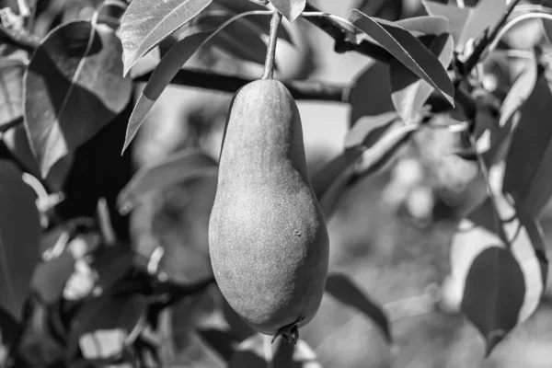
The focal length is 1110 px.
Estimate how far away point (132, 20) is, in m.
0.49
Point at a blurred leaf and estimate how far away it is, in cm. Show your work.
Pixel: (500, 269)
Edge pixels: (488, 351), (503, 197)
Size in the image = √((503 − 488)² + (351 − 197)²) = 155 px
Actual size ≈ 8.7 cm
Depth = focal length × actual size / size in the image = 1110 × 8.7 / 155 = 62.3 cm
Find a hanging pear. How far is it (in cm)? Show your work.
Pixel: (268, 215)
Edge pixels: (257, 81), (277, 335)
Size in the image = √((277 − 257)² + (335 − 81)²) = 255 px
Actual size ≈ 11.0 cm
Depth = focal length × actual size / size in the image = 1110 × 11.0 / 255 = 47.9 cm
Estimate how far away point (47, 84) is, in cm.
58.8
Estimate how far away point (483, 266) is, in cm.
62.3
